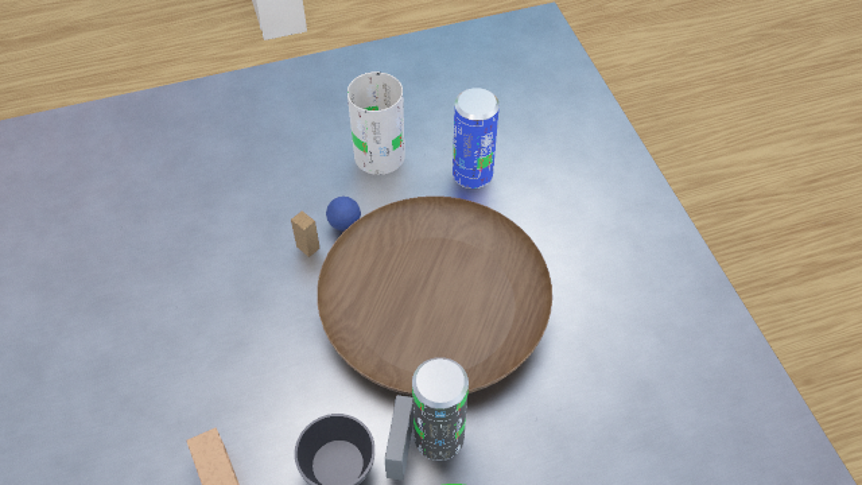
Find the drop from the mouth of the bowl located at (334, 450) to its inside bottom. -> 0.035 meters
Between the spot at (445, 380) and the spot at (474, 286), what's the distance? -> 0.234 meters
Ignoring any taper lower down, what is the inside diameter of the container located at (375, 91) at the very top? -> 0.066 meters
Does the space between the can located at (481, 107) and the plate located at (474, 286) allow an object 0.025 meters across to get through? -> yes
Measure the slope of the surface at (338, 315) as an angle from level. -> 26 degrees
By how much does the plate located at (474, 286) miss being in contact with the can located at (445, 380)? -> 0.006 meters
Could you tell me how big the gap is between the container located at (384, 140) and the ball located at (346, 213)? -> 0.066 meters
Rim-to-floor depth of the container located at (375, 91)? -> 0.114 meters
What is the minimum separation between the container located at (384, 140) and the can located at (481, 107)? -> 0.067 meters
